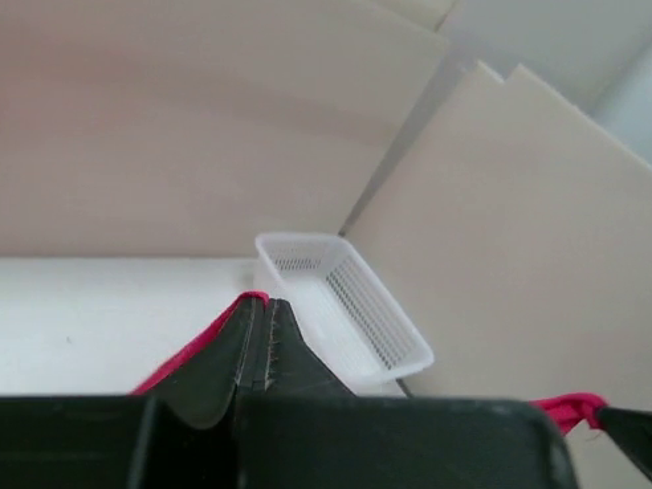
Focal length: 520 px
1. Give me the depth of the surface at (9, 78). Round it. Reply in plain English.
The camera sees the surface at (9, 78) at a depth of 61 centimetres.
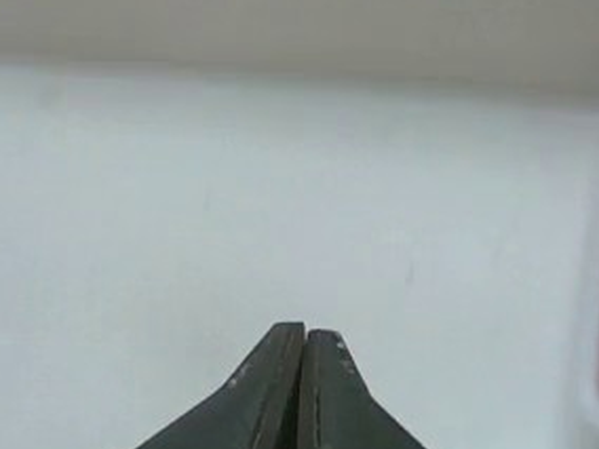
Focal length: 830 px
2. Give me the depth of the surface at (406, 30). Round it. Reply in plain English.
The camera sees the surface at (406, 30) at a depth of 76 centimetres.
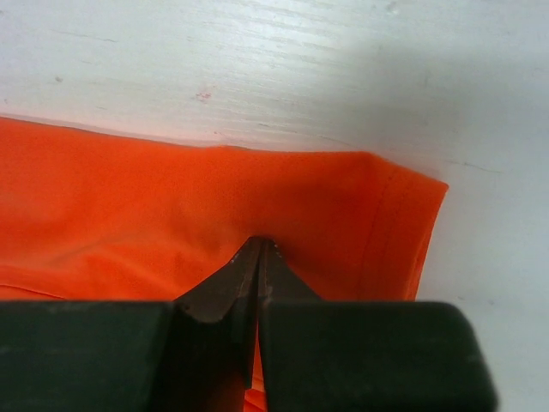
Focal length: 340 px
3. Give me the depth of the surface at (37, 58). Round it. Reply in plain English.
The camera sees the surface at (37, 58) at a depth of 13 centimetres.
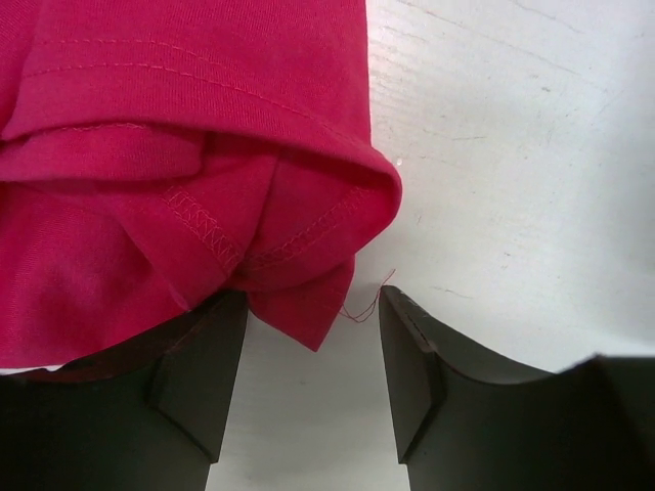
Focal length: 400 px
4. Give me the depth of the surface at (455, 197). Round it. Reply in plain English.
The camera sees the surface at (455, 197) at a depth of 15 centimetres.
